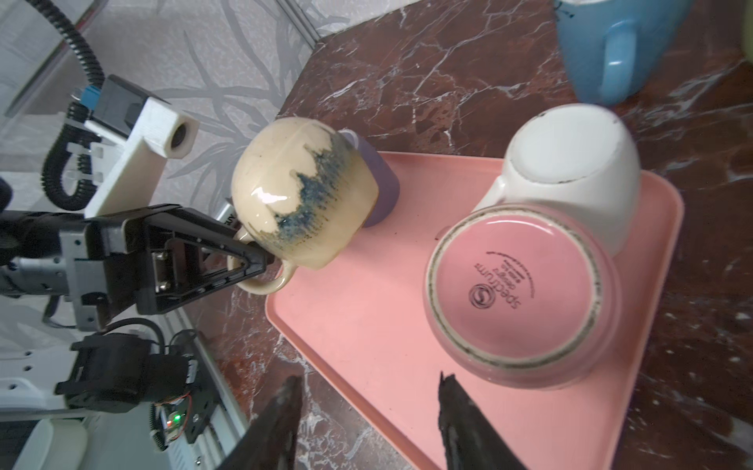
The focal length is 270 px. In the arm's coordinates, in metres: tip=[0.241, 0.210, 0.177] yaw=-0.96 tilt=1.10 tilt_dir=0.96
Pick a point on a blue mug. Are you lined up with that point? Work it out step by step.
Blue mug: pixel (615, 36)
Where the gripper would land, going straight down: (479, 394)
Gap right in the picture ≈ 0.150 m
Gap up in the picture ≈ 0.189 m
Picture right, in the arm's axes = (cos(yaw), sin(yaw)) = (cos(-0.96), sin(-0.96)) = (0.574, -0.819)
Picture up, in the arm's axes = (-sin(yaw), cos(yaw)) = (0.819, 0.574)
Move = gap right * picture right + gap up * picture up = 0.150 * (0.574, -0.819) + 0.189 * (0.819, 0.574) = (0.241, -0.014) m
Goal = tip + move = (0.241, 0.210) + (0.241, -0.014) = (0.482, 0.196) m
Distance to move = sqrt(0.241^2 + (-0.014)^2) = 0.241 m
Lined up (within 0.02 m)? 0.241 >= 0.02, so no
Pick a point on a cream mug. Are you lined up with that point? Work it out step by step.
Cream mug: pixel (304, 185)
Where the gripper would land, going straight down: (479, 394)
Gap right in the picture ≈ -0.048 m
Gap up in the picture ≈ 0.113 m
Picture right, in the arm's axes = (cos(yaw), sin(yaw)) = (cos(-0.96), sin(-0.96)) = (0.574, -0.819)
Picture up, in the arm's axes = (-sin(yaw), cos(yaw)) = (0.819, 0.574)
Move = gap right * picture right + gap up * picture up = -0.048 * (0.574, -0.819) + 0.113 * (0.819, 0.574) = (0.065, 0.104) m
Goal = tip + move = (0.241, 0.210) + (0.065, 0.104) = (0.306, 0.314) m
Distance to move = sqrt(0.065^2 + 0.104^2) = 0.123 m
Lined up (within 0.02 m)? 0.123 >= 0.02, so no
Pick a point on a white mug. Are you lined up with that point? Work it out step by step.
White mug: pixel (571, 167)
Where the gripper would land, going straight down: (479, 394)
Gap right in the picture ≈ 0.095 m
Gap up in the picture ≈ 0.097 m
Picture right, in the arm's axes = (cos(yaw), sin(yaw)) = (cos(-0.96), sin(-0.96)) = (0.574, -0.819)
Picture up, in the arm's axes = (-sin(yaw), cos(yaw)) = (0.819, 0.574)
Move = gap right * picture right + gap up * picture up = 0.095 * (0.574, -0.819) + 0.097 * (0.819, 0.574) = (0.134, -0.022) m
Goal = tip + move = (0.241, 0.210) + (0.134, -0.022) = (0.375, 0.188) m
Distance to move = sqrt(0.134^2 + (-0.022)^2) = 0.136 m
Lined up (within 0.02 m)? 0.136 >= 0.02, so no
